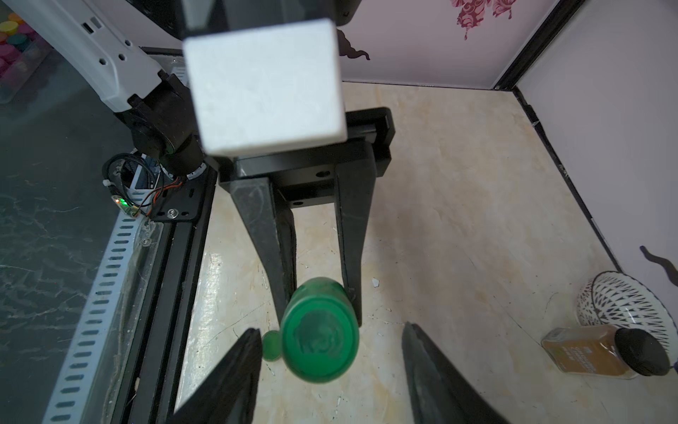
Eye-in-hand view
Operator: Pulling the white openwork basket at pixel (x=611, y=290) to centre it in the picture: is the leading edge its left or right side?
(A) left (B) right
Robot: A
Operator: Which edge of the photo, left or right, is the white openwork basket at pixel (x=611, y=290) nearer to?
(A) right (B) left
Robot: A
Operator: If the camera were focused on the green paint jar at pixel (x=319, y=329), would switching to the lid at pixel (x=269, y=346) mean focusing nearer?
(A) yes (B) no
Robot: B
